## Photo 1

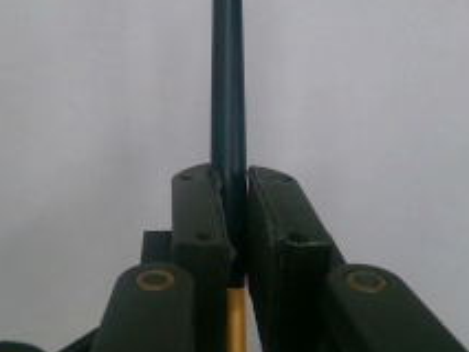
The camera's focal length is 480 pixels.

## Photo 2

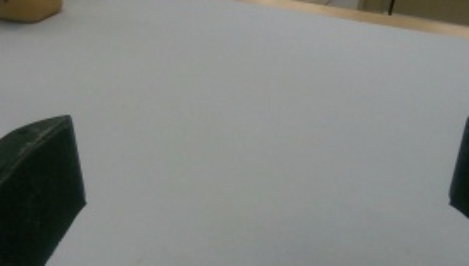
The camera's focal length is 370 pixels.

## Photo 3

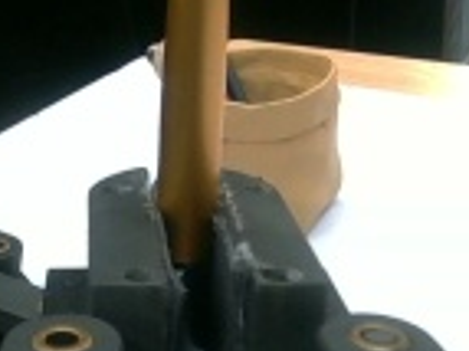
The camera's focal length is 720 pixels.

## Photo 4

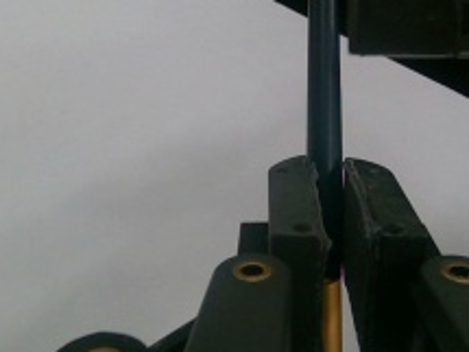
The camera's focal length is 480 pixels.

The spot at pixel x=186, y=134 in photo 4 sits 0.298 metres from the camera.
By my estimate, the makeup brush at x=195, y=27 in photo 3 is 0.094 metres from the camera.
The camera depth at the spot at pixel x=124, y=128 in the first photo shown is 0.138 metres.
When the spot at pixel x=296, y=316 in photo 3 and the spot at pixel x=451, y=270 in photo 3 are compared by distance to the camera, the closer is the spot at pixel x=296, y=316 in photo 3.
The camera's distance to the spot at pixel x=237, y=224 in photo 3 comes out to 0.094 metres.
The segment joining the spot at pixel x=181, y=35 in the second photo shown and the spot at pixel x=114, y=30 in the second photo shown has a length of 0.078 metres.
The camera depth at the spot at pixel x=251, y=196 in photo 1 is 0.100 metres.
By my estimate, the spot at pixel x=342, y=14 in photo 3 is 1.486 metres from the camera.
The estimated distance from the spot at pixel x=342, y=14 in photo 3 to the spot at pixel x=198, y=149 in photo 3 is 1.436 metres.
